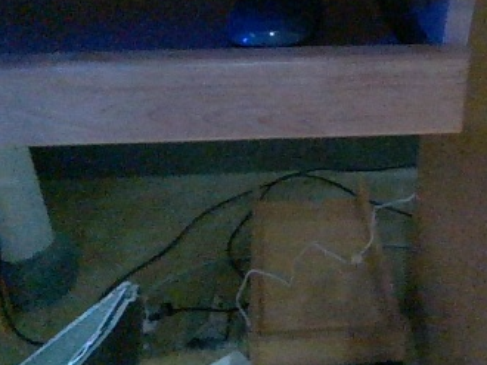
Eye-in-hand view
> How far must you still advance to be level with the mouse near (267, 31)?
23.9 centimetres
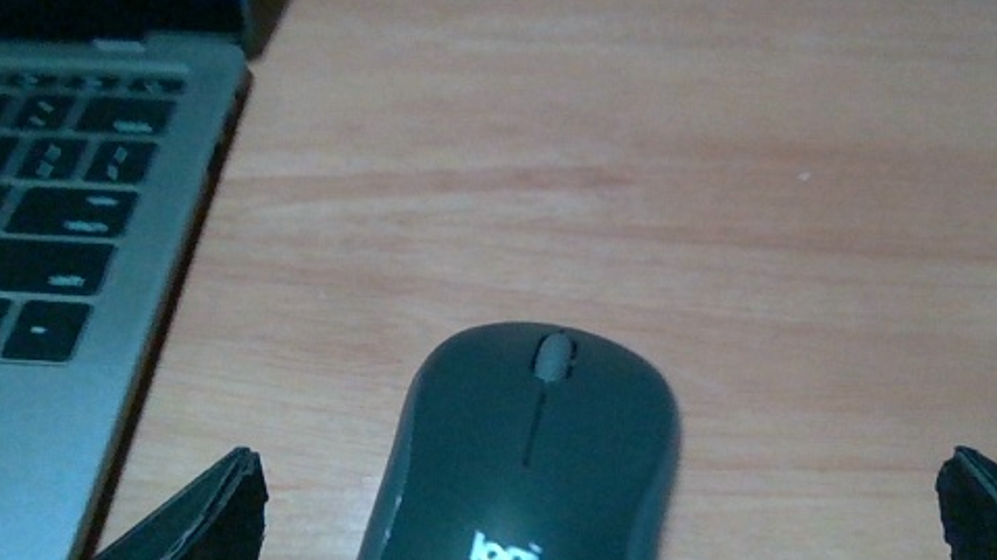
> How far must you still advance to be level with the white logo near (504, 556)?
2.4 centimetres
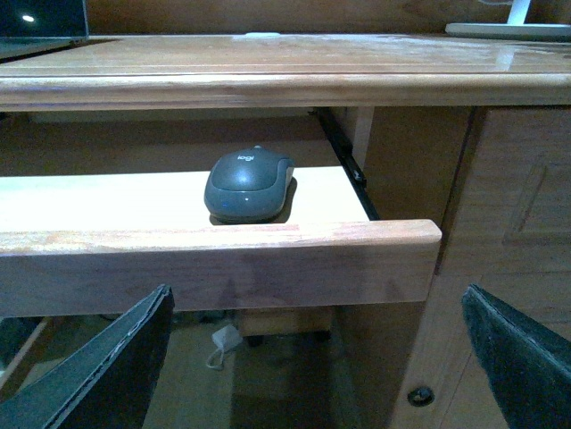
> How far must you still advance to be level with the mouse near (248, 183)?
13.8 centimetres
